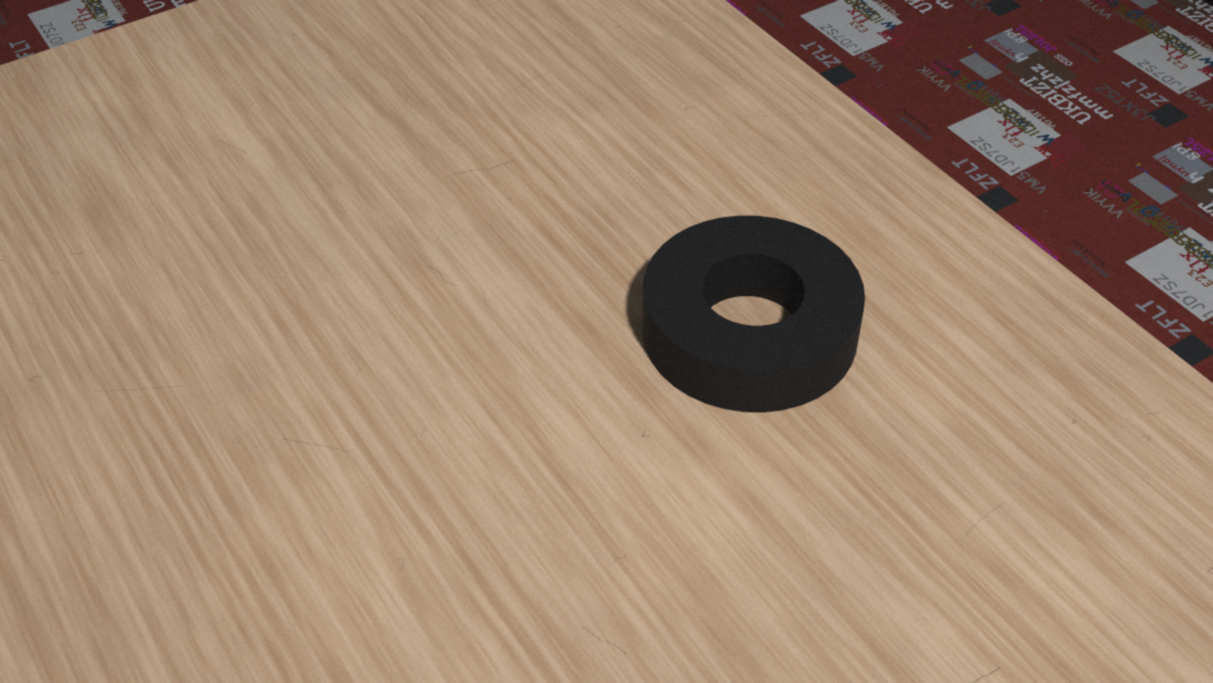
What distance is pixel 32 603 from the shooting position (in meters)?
0.39

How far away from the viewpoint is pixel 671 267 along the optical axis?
455 millimetres

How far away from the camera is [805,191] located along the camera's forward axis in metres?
0.51

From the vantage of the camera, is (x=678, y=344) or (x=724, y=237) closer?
(x=678, y=344)

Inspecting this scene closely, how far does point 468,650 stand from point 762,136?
23.7 cm

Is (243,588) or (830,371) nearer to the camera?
(243,588)

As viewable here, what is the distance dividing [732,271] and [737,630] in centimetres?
12.7

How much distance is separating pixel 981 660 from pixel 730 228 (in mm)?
161

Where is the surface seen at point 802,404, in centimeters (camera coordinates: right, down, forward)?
(6.0, 1.9, 44.0)

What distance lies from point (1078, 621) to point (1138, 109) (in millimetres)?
1334

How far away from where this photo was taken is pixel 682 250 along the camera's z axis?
460 millimetres

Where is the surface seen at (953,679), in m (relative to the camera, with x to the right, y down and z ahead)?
(0.090, 0.088, 0.374)

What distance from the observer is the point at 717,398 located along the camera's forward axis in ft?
1.43

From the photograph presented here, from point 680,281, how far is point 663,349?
2.5 cm

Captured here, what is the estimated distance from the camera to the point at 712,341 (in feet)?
1.42

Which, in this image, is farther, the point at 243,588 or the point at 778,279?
the point at 778,279

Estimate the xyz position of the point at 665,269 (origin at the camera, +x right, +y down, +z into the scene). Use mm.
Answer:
(19, -23, 454)

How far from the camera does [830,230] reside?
49.5cm

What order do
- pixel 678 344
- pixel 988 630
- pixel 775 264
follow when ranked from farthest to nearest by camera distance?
pixel 775 264 > pixel 678 344 > pixel 988 630

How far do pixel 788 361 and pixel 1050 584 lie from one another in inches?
3.80

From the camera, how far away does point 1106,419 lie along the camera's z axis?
0.43 meters

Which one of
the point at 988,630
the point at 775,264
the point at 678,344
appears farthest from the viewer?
the point at 775,264

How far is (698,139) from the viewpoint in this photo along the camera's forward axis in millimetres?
530
